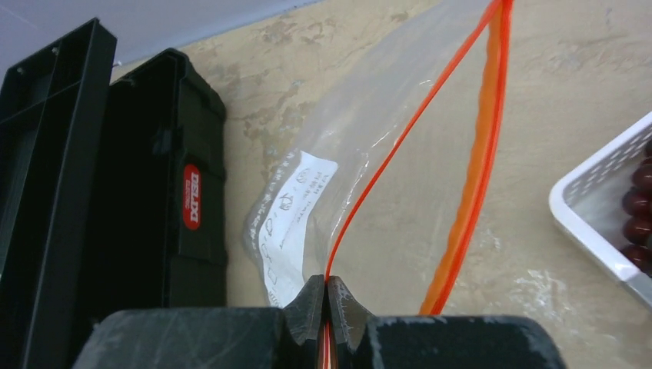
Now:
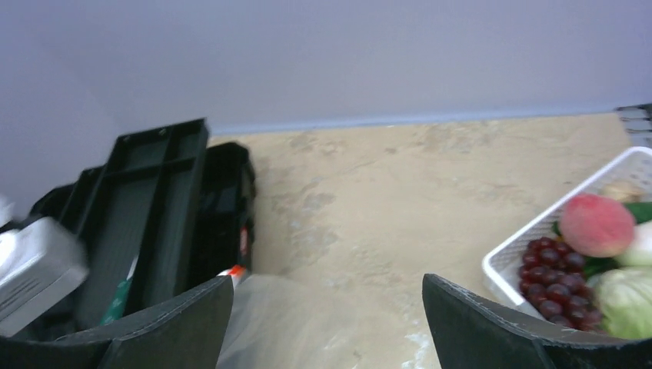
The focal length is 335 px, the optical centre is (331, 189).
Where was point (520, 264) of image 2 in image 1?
[629, 183]
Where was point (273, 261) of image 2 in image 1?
[247, 207]
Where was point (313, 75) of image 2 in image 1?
out of view
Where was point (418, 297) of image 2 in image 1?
[442, 247]
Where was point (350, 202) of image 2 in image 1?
[342, 109]
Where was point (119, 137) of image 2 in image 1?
[10, 69]
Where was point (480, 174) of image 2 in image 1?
[553, 26]
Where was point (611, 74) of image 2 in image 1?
out of view
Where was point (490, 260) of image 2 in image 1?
[565, 189]
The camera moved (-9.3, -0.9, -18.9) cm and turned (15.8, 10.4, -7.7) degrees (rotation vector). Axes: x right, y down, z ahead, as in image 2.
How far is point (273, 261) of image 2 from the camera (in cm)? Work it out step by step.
In image 1: (247, 207)
Lens distortion: small
With the camera's turn undone = (247, 207) rotated by (-15.8, -10.4, 7.7) degrees = (163, 290)
Disparity in x = 163 - 273 = -110 px
Pixels from centre = 163 - 331 = -168 px
Depth = (focal length * move right - pixels from centre * move ahead) / disparity = (335 * (-9.3) - (-168) * (-18.9)) / (-110) = (-3115.5 - 3175.2) / (-110) = -6290.7 / (-110) = 57.2 cm
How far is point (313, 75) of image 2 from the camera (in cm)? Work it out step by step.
In image 1: out of view, so can't triangulate
Depth by eye: about 66.3 cm
